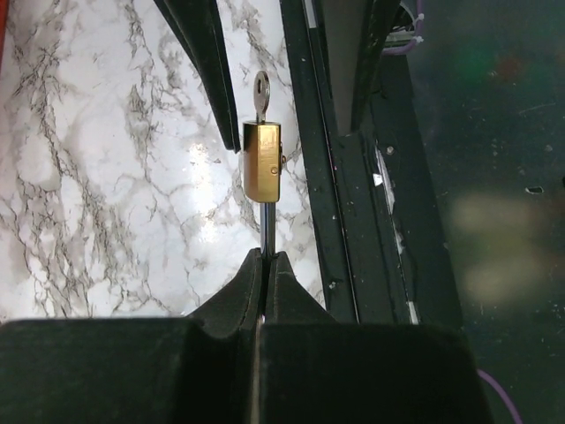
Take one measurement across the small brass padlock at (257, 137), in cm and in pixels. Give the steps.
Actual size ≈ 1.2 cm
Edges: (244, 137), (280, 137)
Size in pixels = 280 − 244 = 36 px
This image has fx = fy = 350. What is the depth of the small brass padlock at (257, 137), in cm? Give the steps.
Distance = focal length × actual size / size in pixels = 350 × 1.2 / 36 = 11.7 cm
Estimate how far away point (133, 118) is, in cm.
44.3
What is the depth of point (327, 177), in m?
0.442
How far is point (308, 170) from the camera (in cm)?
44.2
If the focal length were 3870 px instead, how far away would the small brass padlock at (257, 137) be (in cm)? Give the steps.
Distance = focal length × actual size / size in pixels = 3870 × 1.2 / 36 = 129.0 cm
